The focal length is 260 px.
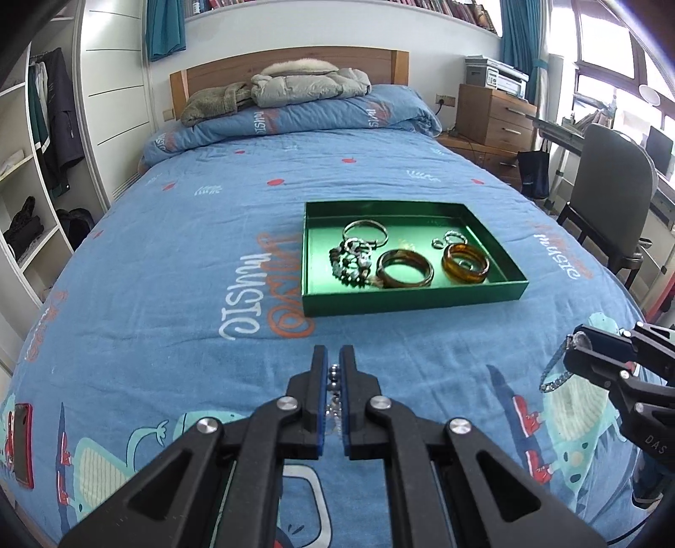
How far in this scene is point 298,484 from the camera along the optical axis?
166 millimetres

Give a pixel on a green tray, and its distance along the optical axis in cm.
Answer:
(404, 297), 27.4 cm

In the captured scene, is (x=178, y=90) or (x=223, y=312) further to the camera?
(x=178, y=90)

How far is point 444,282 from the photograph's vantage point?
0.32m

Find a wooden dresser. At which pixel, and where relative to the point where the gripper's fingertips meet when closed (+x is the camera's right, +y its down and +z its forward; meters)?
(493, 113), offset (1.042, -1.148, 1.045)

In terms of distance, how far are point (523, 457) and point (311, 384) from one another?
0.24 m

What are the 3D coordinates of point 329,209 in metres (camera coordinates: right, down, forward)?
(-0.008, -0.127, 0.429)

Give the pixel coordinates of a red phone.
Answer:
[23,442]

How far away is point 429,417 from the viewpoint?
0.20m

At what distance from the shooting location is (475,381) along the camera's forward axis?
0.22 meters

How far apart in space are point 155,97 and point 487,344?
85.32 inches

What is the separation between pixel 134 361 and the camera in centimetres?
23.6

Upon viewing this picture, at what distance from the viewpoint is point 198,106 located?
89.4 cm

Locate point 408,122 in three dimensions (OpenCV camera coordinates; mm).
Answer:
(390, -849, 1125)

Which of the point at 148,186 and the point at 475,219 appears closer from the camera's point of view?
the point at 475,219

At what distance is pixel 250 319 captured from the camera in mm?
282

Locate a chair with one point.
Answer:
(608, 202)

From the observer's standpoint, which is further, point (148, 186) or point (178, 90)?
point (178, 90)

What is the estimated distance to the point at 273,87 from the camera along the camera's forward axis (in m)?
0.92

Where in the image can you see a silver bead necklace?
(333, 374)

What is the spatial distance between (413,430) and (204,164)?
3.252ft

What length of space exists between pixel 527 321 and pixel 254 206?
1.669ft
